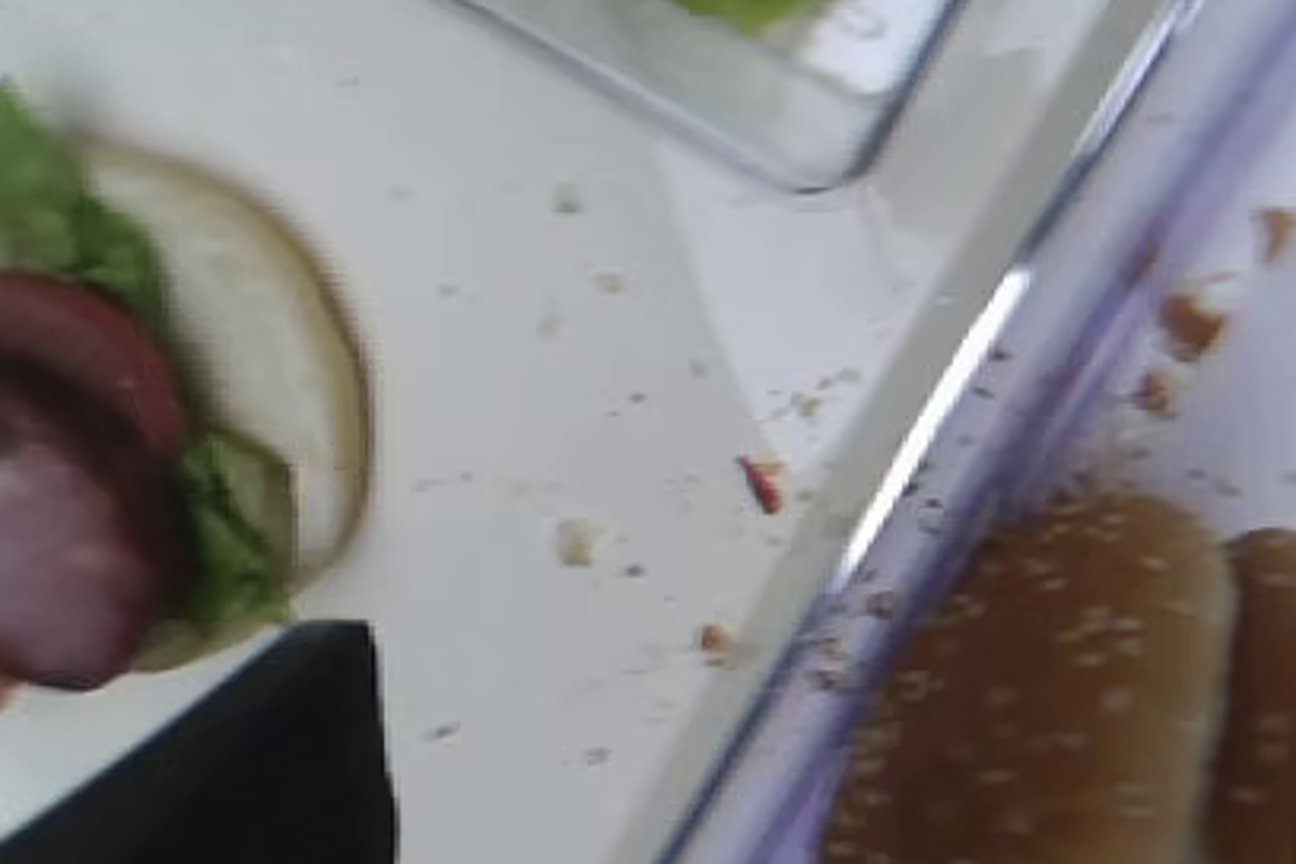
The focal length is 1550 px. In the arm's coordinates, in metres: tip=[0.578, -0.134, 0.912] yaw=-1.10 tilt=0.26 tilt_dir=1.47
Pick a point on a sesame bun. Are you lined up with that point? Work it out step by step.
Sesame bun: at (1008, 840)
Going straight down, the gripper lands at: (1029, 330)
Gap right in the picture ≈ 0.007 m
Gap up in the picture ≈ -0.043 m
Picture right, in the arm's axes = (cos(yaw), sin(yaw)) = (cos(-1.10), sin(-1.10)) = (0.454, -0.891)
Picture up, in the arm's axes = (-sin(yaw), cos(yaw)) = (0.891, 0.454)
Move = gap right × picture right + gap up × picture up = 0.007 × (0.454, -0.891) + (-0.043) × (0.891, 0.454) = (-0.035, -0.026) m
New position = tip + move = (0.578, -0.134) + (-0.035, -0.026) = (0.543, -0.160) m
Length of the move = √((-0.035)² + (-0.026)²) = 0.044 m
Lined up (within 0.02 m)? 0.044 ≥ 0.02, so no
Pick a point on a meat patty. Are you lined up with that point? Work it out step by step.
Meat patty: at (39, 516)
Going straight down, the gripper lands at: (1029, 330)
Gap right in the picture ≈ -0.148 m
Gap up in the picture ≈ -0.029 m
Picture right, in the arm's axes = (cos(yaw), sin(yaw)) = (cos(-1.10), sin(-1.10)) = (0.454, -0.891)
Picture up, in the arm's axes = (-sin(yaw), cos(yaw)) = (0.891, 0.454)
Move = gap right × picture right + gap up × picture up = -0.148 × (0.454, -0.891) + (-0.029) × (0.891, 0.454) = (-0.093, 0.119) m
New position = tip + move = (0.578, -0.134) + (-0.093, 0.119) = (0.485, -0.015) m
Length of the move = √((-0.093)² + 0.119²) = 0.151 m
Lined up (within 0.02 m)? 0.151 ≥ 0.02, so no
